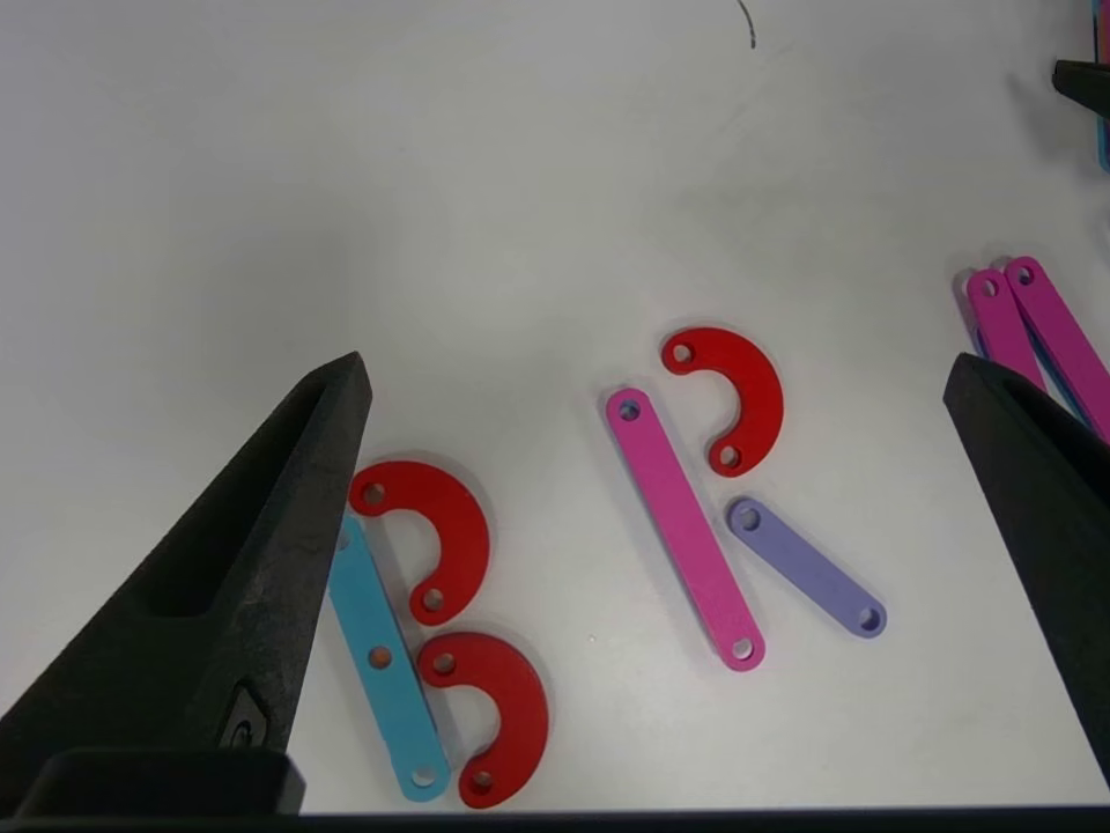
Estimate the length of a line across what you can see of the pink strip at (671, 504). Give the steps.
Physical span ≈ 13.2 cm
Edge pixels: (618, 391), (750, 668)
Span in pixels = √((750 - 618)² + (668 - 391)²) = 307 px
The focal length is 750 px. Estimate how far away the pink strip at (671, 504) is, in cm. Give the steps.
Distance = focal length × physical span / span in pixels = 750 × 13.2 / 307 = 32.2 cm
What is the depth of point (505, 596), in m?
0.320
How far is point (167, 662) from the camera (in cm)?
7.2
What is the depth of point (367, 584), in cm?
30.2
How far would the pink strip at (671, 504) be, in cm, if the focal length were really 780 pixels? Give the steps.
Distance = focal length × physical span / span in pixels = 780 × 13.2 / 307 = 33.5 cm
